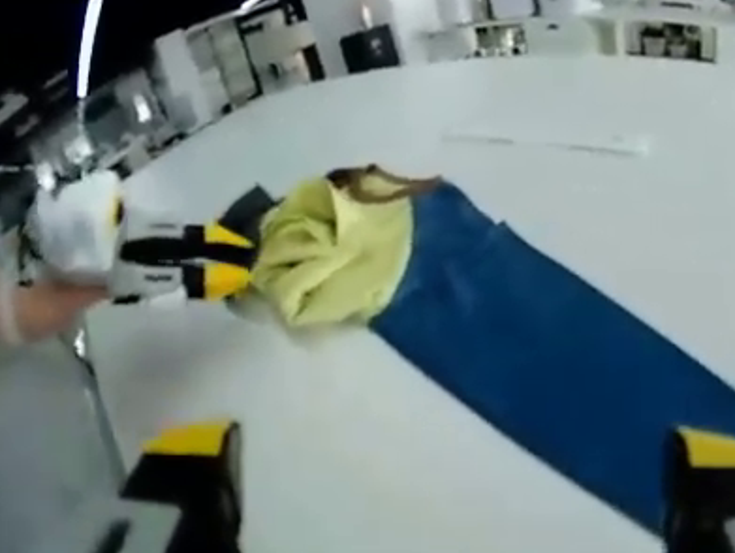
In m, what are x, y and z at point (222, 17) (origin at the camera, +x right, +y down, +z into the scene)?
(-2.684, -4.184, 5.307)

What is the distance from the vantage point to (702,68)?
0.543m

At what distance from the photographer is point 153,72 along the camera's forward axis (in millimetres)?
4935

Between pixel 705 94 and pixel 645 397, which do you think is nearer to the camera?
pixel 645 397

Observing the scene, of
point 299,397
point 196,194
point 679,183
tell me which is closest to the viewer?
point 299,397

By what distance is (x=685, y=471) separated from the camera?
0.064 meters

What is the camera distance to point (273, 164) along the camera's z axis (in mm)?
748

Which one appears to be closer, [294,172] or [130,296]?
[130,296]

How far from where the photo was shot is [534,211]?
13.58 inches

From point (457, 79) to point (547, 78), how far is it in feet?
0.790

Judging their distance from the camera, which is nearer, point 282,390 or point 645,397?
point 645,397

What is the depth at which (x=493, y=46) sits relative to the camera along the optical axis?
10.261 ft

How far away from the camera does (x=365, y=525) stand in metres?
0.183

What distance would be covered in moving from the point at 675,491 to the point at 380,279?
275mm

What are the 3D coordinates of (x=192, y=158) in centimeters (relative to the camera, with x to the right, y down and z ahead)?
(-58.6, -36.3, 116.4)

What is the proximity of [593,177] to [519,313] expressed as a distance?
0.686 feet

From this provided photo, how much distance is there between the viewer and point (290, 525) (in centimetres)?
19.6

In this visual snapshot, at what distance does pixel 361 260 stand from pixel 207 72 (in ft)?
21.983

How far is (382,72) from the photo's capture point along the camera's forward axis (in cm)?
127.8

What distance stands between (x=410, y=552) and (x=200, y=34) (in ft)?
23.146

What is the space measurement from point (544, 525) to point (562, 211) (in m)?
0.276

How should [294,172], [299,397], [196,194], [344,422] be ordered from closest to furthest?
1. [344,422]
2. [299,397]
3. [294,172]
4. [196,194]

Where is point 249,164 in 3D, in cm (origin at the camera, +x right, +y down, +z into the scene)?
(-26.7, -23.7, 81.7)
